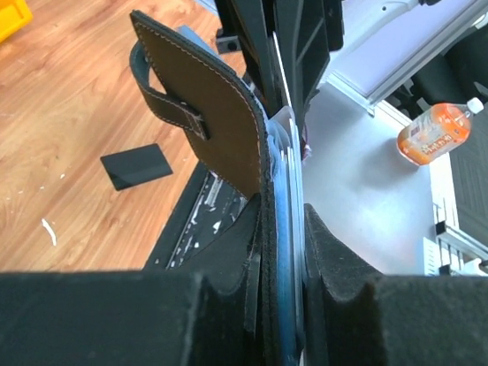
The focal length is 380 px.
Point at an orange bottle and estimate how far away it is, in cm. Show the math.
Position in the image: (438, 131)
Edges: (404, 156), (480, 101)
Apparent size = √((480 − 404)² + (156 − 101)²) = 94 px
Physical size ≈ 20.3 cm
Depth = focal length × physical size / apparent size = 380 × 20.3 / 94 = 82.1 cm
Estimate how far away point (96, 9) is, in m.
0.62
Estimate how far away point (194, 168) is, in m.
0.57
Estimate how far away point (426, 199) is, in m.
0.89
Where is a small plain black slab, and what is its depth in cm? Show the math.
Position in the image: (136, 166)
Edges: (108, 174), (164, 157)
Apparent size = √((164 − 108)² + (174 − 157)²) = 59 px
Physical size ≈ 7.9 cm
Depth = focal length × physical size / apparent size = 380 × 7.9 / 59 = 50.9 cm
